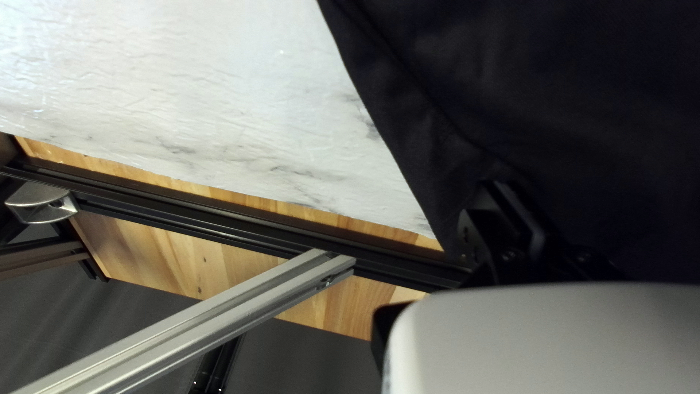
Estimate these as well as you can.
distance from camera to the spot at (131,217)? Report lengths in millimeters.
Its depth is about 256 mm.
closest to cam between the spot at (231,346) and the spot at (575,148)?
The spot at (575,148), by the look of it.
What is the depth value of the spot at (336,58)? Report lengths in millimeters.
Estimated at 157 mm.
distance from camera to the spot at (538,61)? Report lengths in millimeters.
Estimated at 135 mm.
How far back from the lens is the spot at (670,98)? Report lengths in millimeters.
Roughly 133 mm.
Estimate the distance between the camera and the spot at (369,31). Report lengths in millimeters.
About 142 mm.
